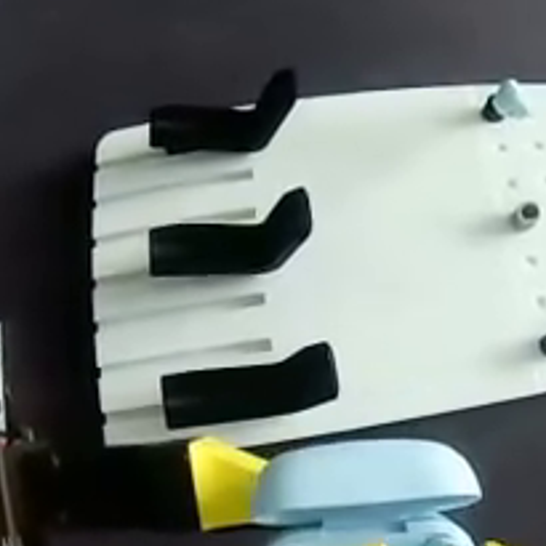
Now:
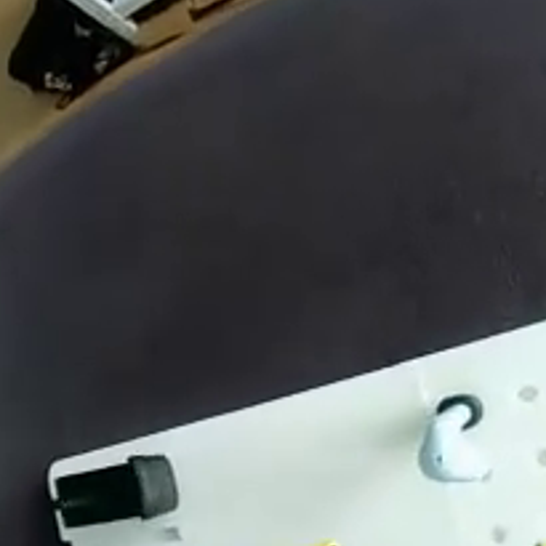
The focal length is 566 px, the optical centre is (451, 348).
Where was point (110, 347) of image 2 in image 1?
[199, 59]
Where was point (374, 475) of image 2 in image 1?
[426, 138]
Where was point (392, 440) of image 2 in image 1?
[444, 120]
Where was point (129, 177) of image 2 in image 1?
out of view
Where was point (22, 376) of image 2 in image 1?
[75, 80]
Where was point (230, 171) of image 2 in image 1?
out of view
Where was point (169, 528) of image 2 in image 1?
[243, 170]
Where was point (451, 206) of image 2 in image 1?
[481, 29]
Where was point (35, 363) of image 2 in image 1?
[99, 70]
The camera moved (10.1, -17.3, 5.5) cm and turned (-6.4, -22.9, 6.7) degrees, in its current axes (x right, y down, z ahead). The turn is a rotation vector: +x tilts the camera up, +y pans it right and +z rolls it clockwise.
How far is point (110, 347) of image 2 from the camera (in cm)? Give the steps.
In image 1: (199, 59)
Lens distortion: too large to triangulate
Depth ≈ 21.5 cm
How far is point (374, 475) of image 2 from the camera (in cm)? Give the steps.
In image 1: (426, 138)
Lens distortion: too large to triangulate
Depth ≈ 17.7 cm
